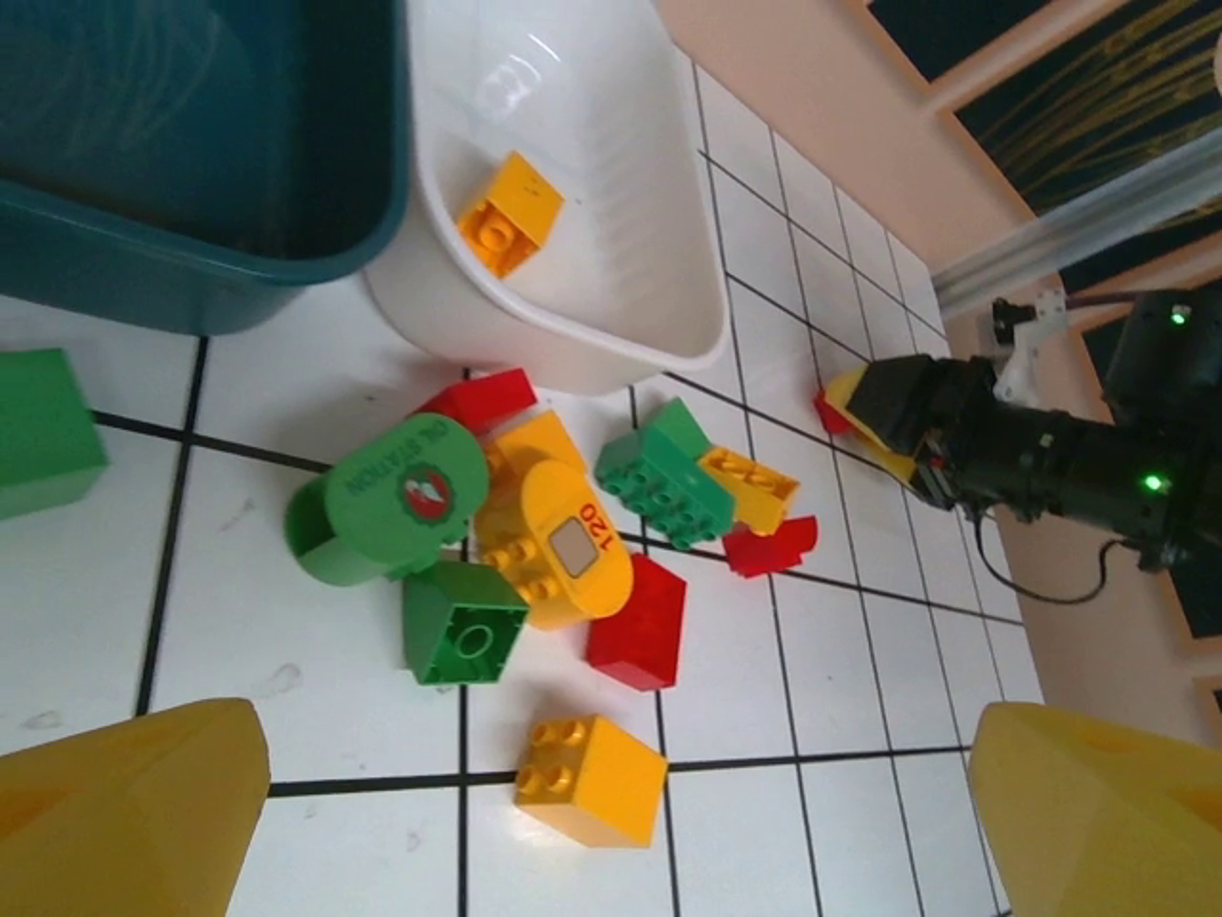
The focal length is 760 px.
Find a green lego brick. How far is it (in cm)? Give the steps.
Position in the image: (464, 616)
Edge pixels: (403, 622), (524, 622)
Size in pixels = 524 - 403 = 121 px
True size: about 4.0 cm
Distance = focal length * true size / size in pixels = 760 * 4.0 / 121 = 25.1 cm
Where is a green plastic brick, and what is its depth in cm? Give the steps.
Position in the image: (52, 453)
Edge pixels: (54, 350), (54, 505)
Size in pixels = 505 - 350 = 155 px
True size: about 3.9 cm
Distance = focal length * true size / size in pixels = 760 * 3.9 / 155 = 19.1 cm
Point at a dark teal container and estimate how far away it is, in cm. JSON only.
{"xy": [205, 151], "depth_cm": 26.0}
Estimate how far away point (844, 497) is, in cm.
51.4
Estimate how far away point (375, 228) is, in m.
0.22
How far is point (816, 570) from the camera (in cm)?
45.6
